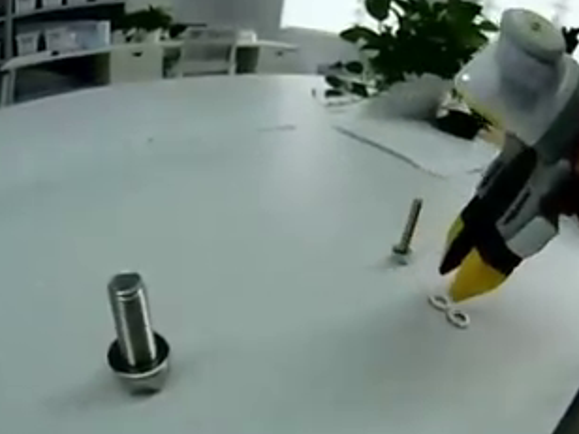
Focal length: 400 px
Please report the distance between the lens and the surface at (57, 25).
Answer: Around 393 centimetres
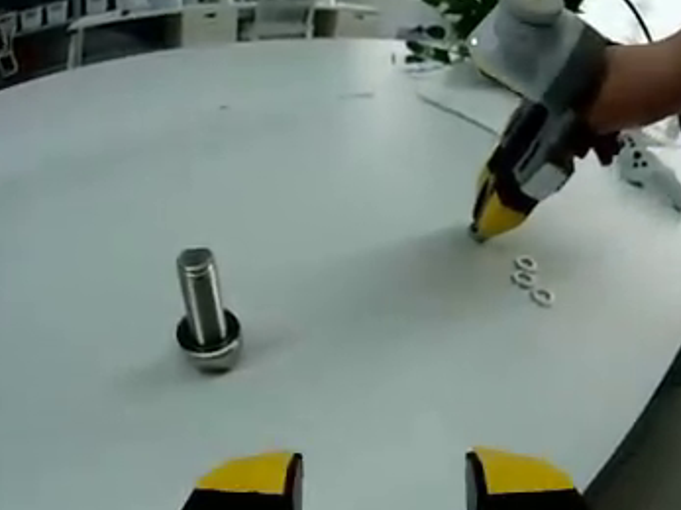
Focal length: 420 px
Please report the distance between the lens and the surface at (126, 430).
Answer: Around 18 centimetres
